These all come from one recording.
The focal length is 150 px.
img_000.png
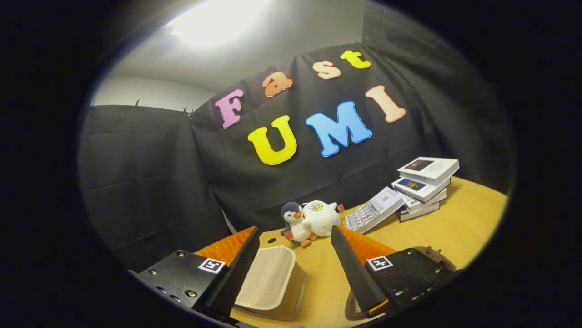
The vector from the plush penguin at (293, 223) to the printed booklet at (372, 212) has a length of 33.3 centimeters.
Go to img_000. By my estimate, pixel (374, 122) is 77.7 centimeters from the camera.
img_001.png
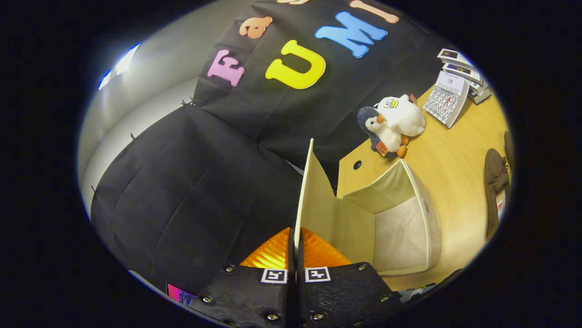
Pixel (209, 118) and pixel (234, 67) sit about 47.1 centimeters from each other.
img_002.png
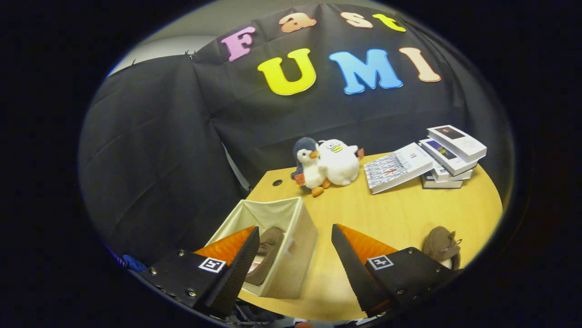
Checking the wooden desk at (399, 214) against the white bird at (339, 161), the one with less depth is the wooden desk.
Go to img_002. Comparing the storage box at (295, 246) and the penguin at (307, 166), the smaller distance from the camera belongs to the storage box.
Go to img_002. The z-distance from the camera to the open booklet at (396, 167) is 43.4 centimeters.
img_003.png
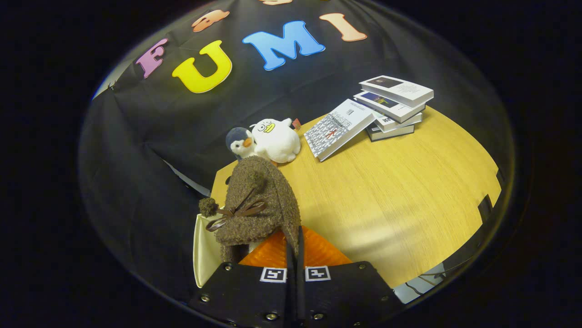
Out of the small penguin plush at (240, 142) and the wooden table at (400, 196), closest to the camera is the wooden table.
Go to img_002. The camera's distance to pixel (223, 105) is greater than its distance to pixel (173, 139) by 16.9 centimeters.
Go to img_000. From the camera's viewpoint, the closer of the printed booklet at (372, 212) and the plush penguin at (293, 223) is the printed booklet.
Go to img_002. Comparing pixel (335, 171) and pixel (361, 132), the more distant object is pixel (361, 132).
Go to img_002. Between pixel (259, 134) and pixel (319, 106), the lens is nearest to pixel (319, 106).
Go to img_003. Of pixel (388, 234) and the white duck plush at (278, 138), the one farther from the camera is the white duck plush at (278, 138).
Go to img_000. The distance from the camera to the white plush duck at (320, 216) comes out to 58.9 centimeters.
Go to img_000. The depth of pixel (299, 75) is 86.9 centimeters.
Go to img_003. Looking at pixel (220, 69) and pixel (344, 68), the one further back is pixel (344, 68).
